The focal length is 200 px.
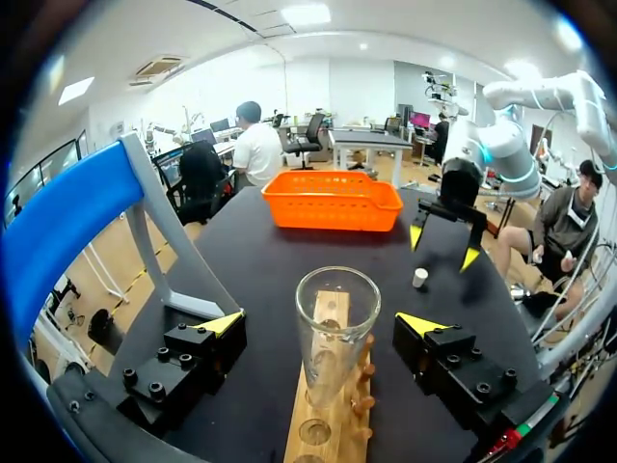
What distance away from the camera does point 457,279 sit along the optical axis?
12.15 inches

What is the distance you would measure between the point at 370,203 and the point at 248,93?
5592mm

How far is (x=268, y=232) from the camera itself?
0.443m

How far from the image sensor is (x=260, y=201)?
1.904 ft

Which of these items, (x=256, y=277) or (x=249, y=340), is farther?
(x=256, y=277)

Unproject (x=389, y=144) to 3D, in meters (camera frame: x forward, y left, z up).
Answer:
(1.499, -0.598, 0.810)

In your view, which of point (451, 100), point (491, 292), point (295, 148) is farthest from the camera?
point (295, 148)

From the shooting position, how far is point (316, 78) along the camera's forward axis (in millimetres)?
3731

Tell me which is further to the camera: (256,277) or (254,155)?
(254,155)

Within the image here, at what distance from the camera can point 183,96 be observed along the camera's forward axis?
3388 mm

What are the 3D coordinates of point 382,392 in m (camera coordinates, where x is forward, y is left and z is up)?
(0.180, -0.073, -0.173)

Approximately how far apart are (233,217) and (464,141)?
1.915ft

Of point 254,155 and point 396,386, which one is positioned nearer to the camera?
point 396,386

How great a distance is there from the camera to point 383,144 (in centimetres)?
150.5

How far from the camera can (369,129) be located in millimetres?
2912

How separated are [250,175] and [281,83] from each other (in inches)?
158.28

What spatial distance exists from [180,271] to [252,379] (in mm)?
274

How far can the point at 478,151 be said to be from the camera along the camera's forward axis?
0.964ft

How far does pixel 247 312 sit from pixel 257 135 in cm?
155.4

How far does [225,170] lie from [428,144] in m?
4.095

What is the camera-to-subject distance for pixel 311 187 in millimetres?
527

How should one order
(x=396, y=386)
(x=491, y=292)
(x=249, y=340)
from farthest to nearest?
(x=491, y=292), (x=249, y=340), (x=396, y=386)

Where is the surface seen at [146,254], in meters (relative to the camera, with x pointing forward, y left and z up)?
(0.208, 0.237, -0.018)
